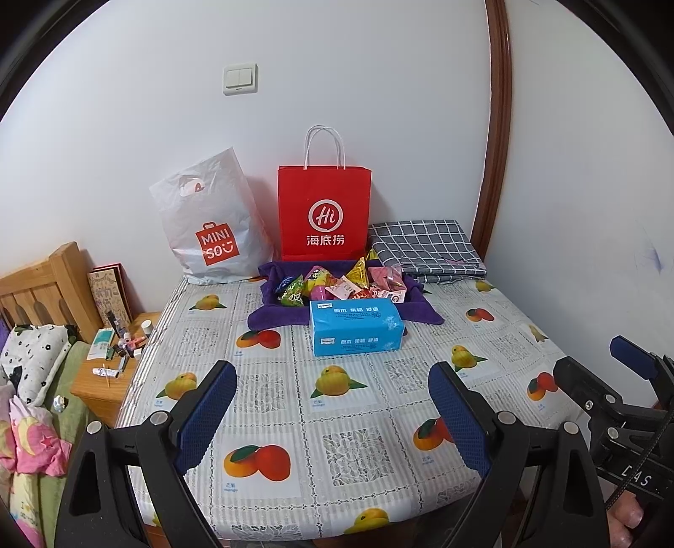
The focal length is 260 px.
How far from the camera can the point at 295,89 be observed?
0.512 metres

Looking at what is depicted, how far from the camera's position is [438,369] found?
10.4cm

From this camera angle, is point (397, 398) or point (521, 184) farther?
point (521, 184)

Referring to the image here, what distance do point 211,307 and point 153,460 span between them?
0.532 meters

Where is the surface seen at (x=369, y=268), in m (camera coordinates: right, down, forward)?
(0.092, -0.059, 0.623)

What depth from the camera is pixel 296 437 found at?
29.9 cm

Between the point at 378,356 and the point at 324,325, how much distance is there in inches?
4.44

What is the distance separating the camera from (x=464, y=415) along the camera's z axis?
0.076m

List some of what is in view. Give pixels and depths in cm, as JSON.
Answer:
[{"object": "purple cloth", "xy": [270, 316], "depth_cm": 48.4}, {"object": "snack packets", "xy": [341, 283], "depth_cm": 55.9}, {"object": "white Miniso bag", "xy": [211, 221], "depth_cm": 53.0}, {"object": "worktop", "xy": [358, 439], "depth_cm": 30.2}, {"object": "grey checked folded cloth", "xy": [426, 247], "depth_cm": 73.2}, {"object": "blue tissue pack", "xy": [356, 327], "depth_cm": 41.7}]

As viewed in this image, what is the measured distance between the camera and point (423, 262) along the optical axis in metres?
0.657

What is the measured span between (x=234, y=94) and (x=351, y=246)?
1.722 feet

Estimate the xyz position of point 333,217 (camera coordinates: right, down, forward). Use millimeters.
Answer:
(5, -185, 624)

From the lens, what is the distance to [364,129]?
1.985ft

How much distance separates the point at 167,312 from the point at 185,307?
4.8 cm

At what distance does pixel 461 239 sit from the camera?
0.767 m

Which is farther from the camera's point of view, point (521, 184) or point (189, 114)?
point (521, 184)

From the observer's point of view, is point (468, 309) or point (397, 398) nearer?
point (397, 398)

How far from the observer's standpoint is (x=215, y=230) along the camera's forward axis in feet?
1.804
